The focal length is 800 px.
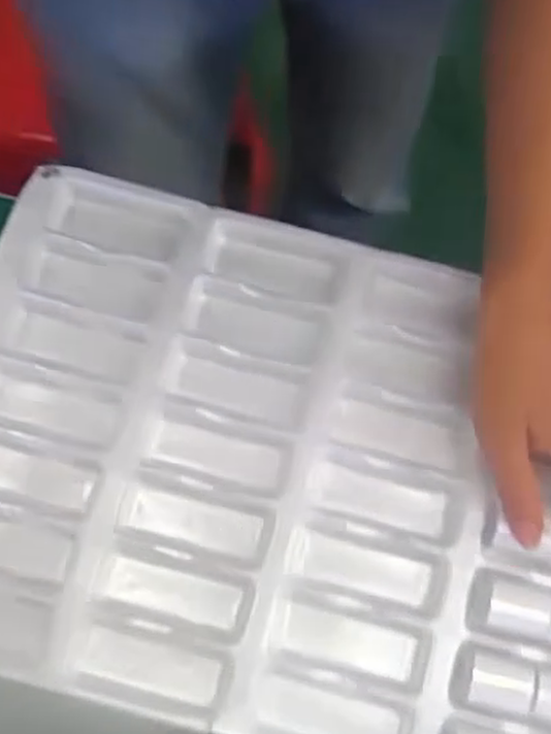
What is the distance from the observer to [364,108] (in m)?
0.745

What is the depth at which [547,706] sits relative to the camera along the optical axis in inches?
16.97

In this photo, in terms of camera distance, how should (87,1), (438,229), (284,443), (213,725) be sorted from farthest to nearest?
(438,229)
(87,1)
(284,443)
(213,725)

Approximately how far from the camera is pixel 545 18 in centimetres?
43.9

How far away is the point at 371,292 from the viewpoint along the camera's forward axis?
1.726ft

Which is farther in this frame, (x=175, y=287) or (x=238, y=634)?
(x=175, y=287)

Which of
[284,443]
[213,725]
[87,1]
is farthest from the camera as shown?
[87,1]

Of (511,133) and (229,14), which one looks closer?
(511,133)

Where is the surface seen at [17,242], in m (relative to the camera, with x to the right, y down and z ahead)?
(-0.167, -0.080, 0.530)

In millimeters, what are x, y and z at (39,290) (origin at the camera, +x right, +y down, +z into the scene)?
(-153, -49, 533)

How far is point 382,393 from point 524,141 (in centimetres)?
17.5

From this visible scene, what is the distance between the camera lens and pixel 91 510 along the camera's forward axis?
484mm

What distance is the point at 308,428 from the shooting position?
493 millimetres

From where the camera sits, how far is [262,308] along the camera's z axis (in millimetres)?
532

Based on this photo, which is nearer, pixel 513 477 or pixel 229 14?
pixel 513 477

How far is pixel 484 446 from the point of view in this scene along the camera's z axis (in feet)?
1.546

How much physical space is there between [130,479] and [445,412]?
7.97 inches

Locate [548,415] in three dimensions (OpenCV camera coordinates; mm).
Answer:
(159, 29, 456)

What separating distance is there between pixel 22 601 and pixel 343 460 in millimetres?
221

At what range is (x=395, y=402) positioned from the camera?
51.4 cm

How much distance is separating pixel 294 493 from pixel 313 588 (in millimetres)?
58

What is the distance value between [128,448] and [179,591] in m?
0.092

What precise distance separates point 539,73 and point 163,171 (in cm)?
35.0
